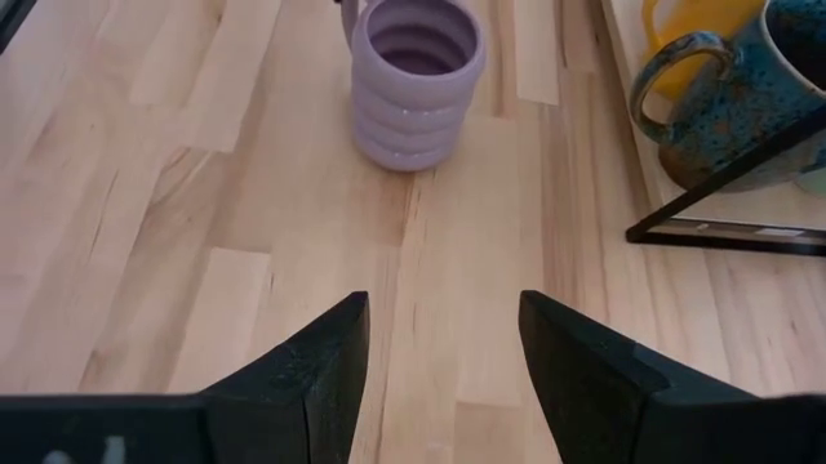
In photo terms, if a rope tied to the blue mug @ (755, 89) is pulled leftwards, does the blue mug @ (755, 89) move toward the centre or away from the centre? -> toward the centre
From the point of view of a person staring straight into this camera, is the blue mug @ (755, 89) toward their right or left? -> left
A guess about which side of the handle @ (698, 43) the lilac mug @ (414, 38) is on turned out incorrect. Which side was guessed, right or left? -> right
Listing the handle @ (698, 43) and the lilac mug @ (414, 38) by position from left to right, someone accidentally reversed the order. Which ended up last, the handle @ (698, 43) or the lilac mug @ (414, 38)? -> the lilac mug
